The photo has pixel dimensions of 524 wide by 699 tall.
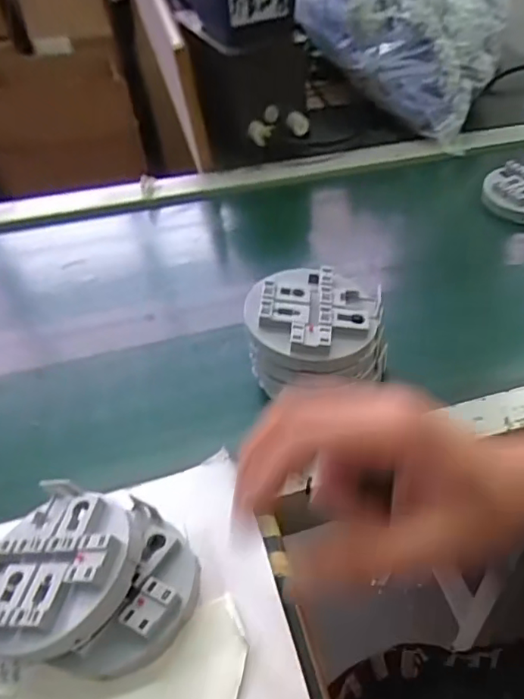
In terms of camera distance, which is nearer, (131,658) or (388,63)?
(131,658)

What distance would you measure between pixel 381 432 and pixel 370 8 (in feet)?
2.317

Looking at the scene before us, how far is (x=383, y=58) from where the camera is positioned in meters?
0.766

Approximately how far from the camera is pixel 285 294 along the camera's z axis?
0.447m

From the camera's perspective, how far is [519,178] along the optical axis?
65.5 centimetres

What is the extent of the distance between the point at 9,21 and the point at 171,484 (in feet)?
7.050

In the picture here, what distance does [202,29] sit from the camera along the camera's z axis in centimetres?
76.0

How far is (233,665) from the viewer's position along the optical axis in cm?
29.9

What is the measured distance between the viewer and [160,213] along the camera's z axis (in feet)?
2.394

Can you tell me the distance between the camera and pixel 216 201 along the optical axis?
2.384 ft

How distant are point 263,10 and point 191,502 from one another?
22.55 inches

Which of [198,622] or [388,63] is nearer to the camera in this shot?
[198,622]

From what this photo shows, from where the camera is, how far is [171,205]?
72.2cm

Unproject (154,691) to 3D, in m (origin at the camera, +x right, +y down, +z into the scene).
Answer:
(-0.063, 0.200, 0.301)

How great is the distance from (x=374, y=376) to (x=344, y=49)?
520mm

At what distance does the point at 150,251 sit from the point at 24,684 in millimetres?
548

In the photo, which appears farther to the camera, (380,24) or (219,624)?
(380,24)

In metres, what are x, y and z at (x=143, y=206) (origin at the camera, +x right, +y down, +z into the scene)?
(-0.128, -0.153, 0.715)

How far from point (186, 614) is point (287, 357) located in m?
0.190

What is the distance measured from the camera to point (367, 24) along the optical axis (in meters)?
0.764

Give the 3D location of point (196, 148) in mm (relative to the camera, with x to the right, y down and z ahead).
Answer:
(-68, -227, 740)
